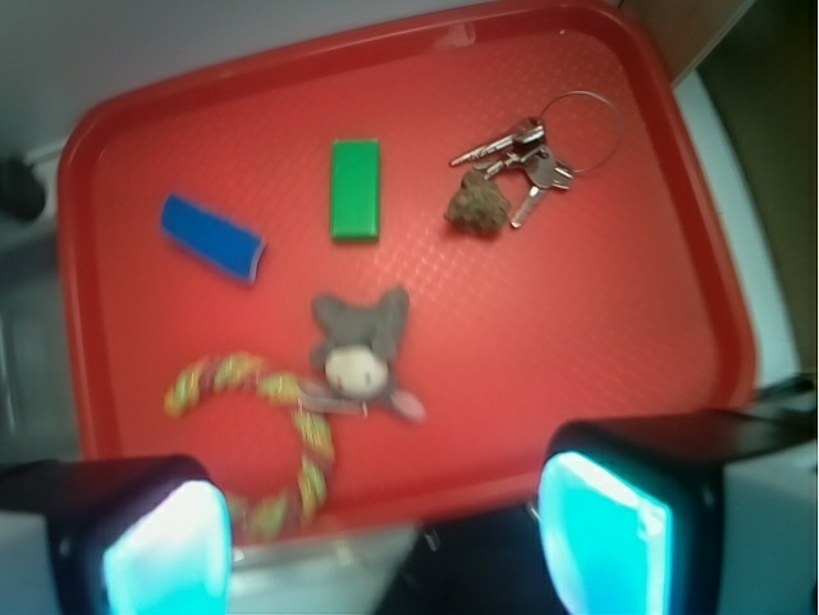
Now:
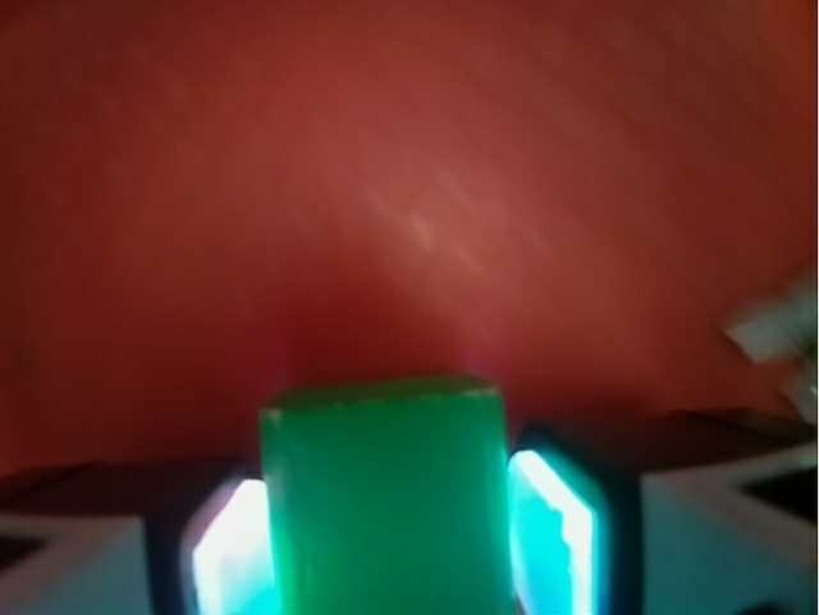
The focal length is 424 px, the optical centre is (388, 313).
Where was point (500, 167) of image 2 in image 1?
[400, 108]
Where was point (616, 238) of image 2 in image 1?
[436, 127]
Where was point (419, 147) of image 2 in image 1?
[376, 103]
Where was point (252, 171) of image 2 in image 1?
[330, 109]
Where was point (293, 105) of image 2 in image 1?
[342, 92]
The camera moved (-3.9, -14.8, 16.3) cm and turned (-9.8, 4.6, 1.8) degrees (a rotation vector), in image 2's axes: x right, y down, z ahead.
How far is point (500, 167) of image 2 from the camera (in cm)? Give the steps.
Match in image 1: (400, 108)
Lens distortion: small
With the camera's turn undone = (400, 108) rotated by (9.8, -4.6, -1.8) degrees = (357, 9)
Disparity in y = 9 - 167 = -158 px
Pixels from centre = 9 - 313 = -304 px
Depth = (focal length * move down - pixels from centre * move ahead) / disparity = (424 * (-14.8) - (-304) * 16.3) / (-158) = (-6275.2 - (-4955.2)) / (-158) = -1320 / (-158) = 8.4 cm
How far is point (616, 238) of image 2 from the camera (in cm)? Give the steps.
Match in image 1: (436, 127)
Lens distortion: small
With the camera's turn undone = (436, 127) rotated by (9.8, -4.6, -1.8) degrees = (397, 33)
Disparity in x = 397 - 616 = -219 px
Pixels from centre = 397 - 388 = 9 px
Depth = (focal length * move right - pixels from centre * move ahead) / disparity = (424 * (-3.9) - 9 * 16.3) / (-219) = (-1653.6 - 146.7) / (-219) = -1800.3 / (-219) = 8.2 cm
